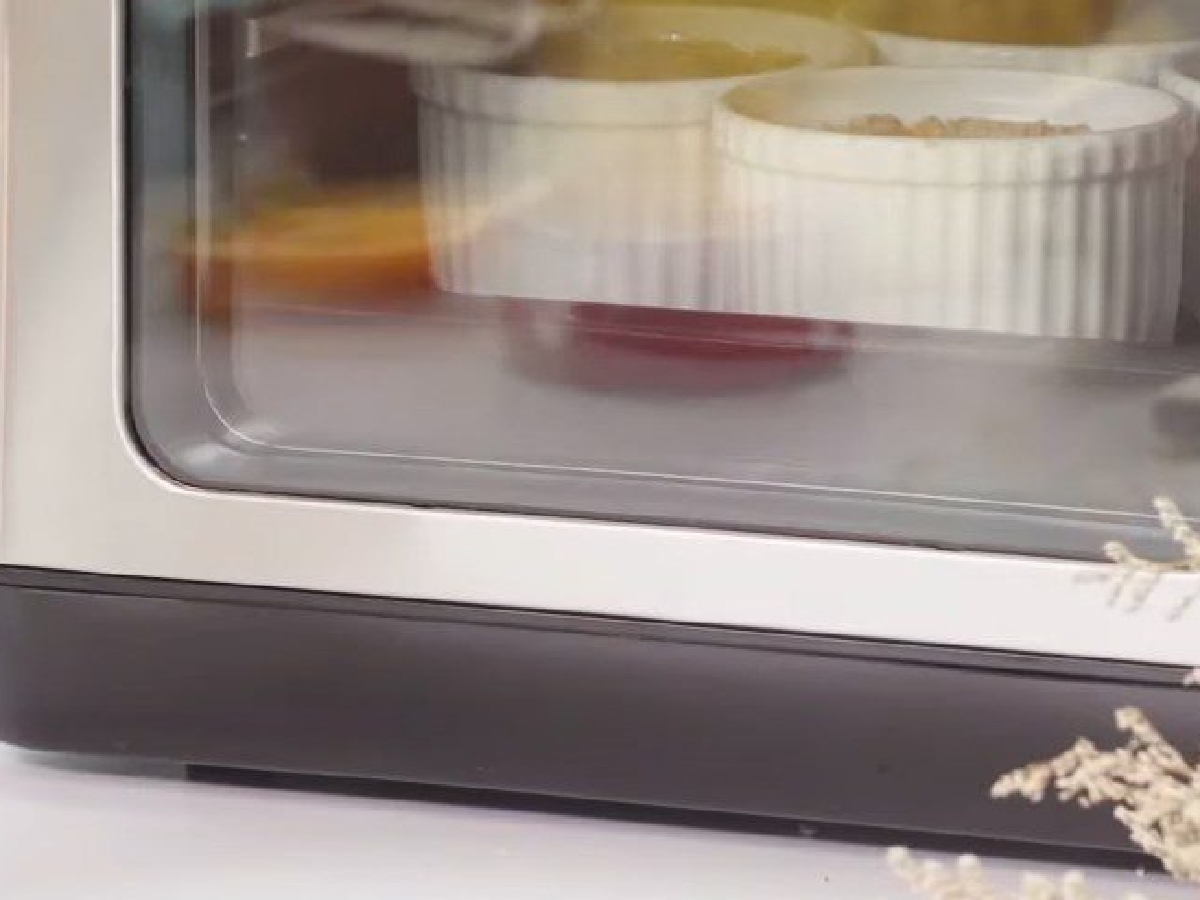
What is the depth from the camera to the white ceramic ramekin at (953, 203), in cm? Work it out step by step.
Edges: (715, 182), (1183, 216)
True span across the view ≈ 8.9 cm
Span in the image = sqrt((1183 - 715)^2 + (216 - 182)^2) = 469 px
Focal length ≈ 5750 px
Depth = focal length * true span / span in the image = 5750 * 8.9 / 469 = 109.1 cm
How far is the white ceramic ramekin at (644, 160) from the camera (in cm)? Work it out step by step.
Edges: (431, 69), (851, 66)
True span across the view ≈ 8.1 cm
Span in the image = sqrt((851 - 431)^2 + (69 - 66)^2) = 420 px
Depth = focal length * true span / span in the image = 5750 * 8.1 / 420 = 110.9 cm
